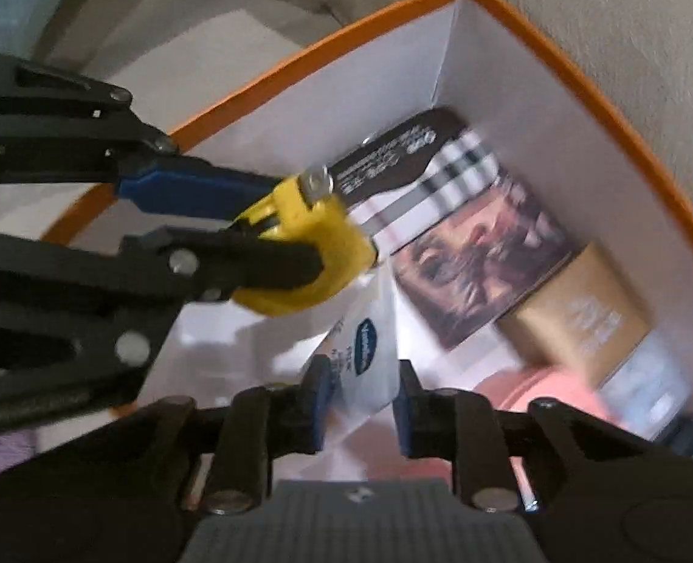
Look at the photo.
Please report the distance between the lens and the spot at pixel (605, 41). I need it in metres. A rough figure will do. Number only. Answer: 0.15
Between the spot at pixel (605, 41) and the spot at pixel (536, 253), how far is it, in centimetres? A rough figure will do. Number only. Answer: 12
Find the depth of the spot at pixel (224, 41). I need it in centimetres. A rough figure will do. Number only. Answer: 30
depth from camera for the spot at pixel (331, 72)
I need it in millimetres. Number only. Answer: 176
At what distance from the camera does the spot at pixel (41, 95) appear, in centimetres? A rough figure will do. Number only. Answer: 10
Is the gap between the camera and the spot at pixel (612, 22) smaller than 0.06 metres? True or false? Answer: false
